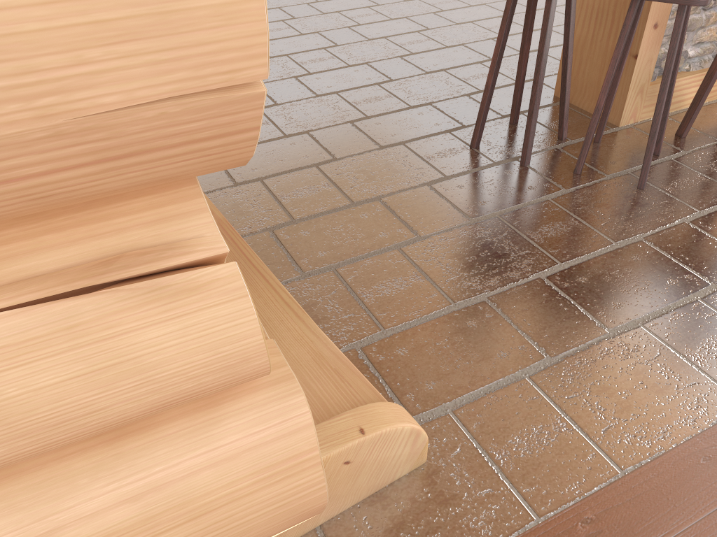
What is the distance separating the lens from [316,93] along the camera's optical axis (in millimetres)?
3946

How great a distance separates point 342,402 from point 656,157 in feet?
7.83

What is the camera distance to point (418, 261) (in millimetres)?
2521

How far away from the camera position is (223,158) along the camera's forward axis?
0.63 meters

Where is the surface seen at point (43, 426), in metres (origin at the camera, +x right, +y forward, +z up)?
(-0.34, 0.66, -0.17)

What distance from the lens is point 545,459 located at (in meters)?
1.77

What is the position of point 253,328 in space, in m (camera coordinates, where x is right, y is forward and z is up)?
(-0.12, 0.73, -0.07)

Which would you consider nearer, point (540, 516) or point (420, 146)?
point (540, 516)

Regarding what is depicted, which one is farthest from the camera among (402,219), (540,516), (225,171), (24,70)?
(225,171)

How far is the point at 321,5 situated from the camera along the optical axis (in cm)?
558

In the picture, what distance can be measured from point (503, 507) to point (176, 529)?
3.58 feet

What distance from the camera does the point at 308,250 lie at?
259cm

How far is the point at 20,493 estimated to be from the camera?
0.74 metres

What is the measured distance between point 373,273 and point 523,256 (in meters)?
0.62

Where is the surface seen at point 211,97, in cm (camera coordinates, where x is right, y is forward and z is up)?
(-13, 53, 15)

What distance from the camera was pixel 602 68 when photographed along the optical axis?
11.4ft

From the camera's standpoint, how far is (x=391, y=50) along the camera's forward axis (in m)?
4.58

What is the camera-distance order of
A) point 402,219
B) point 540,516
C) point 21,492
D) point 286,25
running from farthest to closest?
point 286,25 → point 402,219 → point 540,516 → point 21,492

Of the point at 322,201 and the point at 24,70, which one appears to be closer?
the point at 24,70

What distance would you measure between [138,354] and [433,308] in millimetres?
1700

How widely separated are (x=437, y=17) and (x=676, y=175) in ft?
9.40

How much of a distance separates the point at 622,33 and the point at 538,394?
1.72 metres
